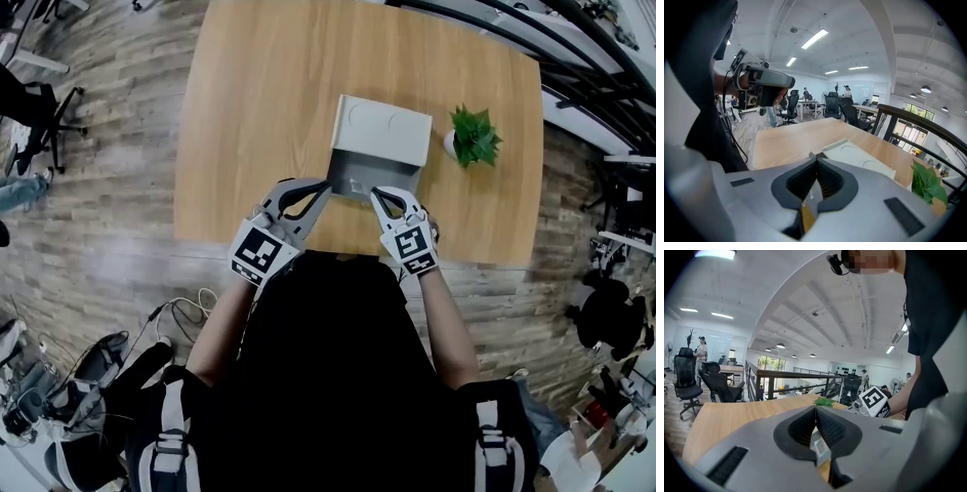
How far does pixel (826, 111) lie from the point of view of this shot? Tell me briefly.
Pixel (826, 111) has a depth from the camera of 250 centimetres.
Quick one: pixel (795, 106) or the lid located at (858, 159), which is farther out from the camera? Use a full sentence.
Given the lid located at (858, 159) and pixel (795, 106), the farther one from the lens is pixel (795, 106).
Please tell me the depth of pixel (875, 104) as seen from the camera. Tell me briefly.
The camera's distance to pixel (875, 104) comes out to 312 centimetres.
Nearer to camera: pixel (756, 122), or pixel (790, 150)? Use a full sentence.
Weighing pixel (756, 122) against pixel (790, 150) for camera distance, the nearer is pixel (790, 150).
Pixel (875, 104) is how far from the lid located at (858, 159)? Use a full sentence.
The estimated distance from pixel (875, 104) to the lid located at (858, 159) is 435 centimetres.
Could you estimate how far pixel (817, 138) is from the camera? Use a full sentence.
From where the picture was taken, pixel (817, 138) is about 47 centimetres away.
